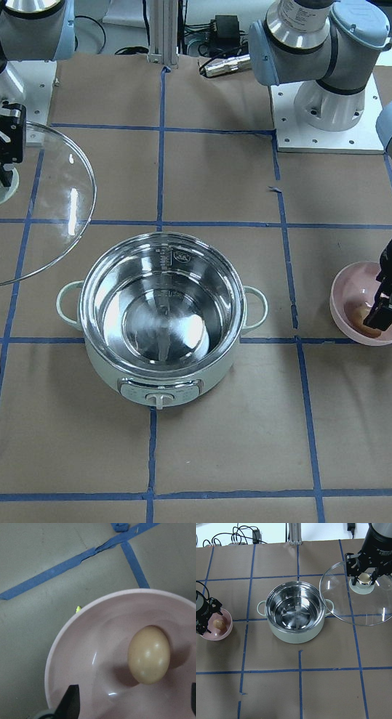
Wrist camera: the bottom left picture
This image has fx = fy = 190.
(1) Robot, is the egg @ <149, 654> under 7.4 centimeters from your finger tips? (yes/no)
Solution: Yes
